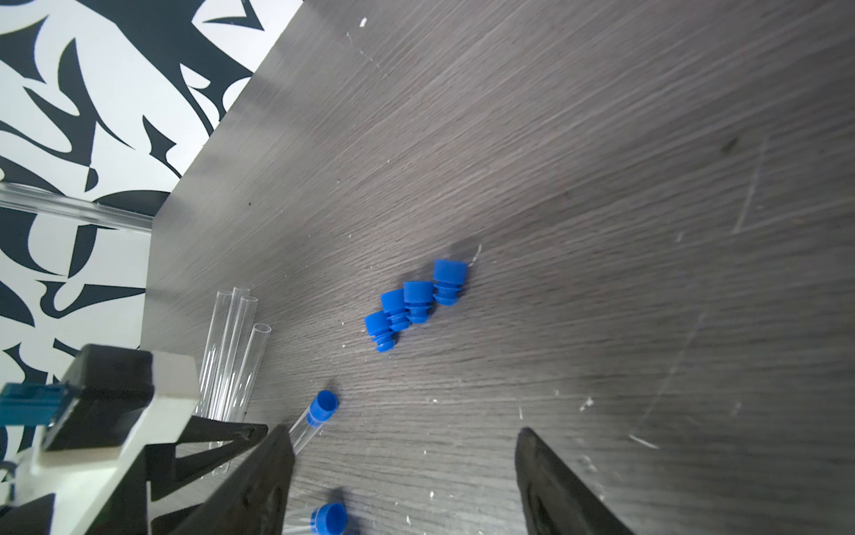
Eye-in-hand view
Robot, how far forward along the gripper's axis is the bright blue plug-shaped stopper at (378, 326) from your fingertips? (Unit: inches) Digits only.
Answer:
3.0
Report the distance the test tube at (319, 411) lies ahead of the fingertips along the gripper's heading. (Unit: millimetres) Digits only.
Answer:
74
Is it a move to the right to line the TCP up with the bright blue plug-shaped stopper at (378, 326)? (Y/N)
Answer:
N.
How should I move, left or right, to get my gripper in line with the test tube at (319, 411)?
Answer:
left
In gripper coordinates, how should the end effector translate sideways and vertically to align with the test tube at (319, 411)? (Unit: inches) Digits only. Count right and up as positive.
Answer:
(-2.5, -3.0)
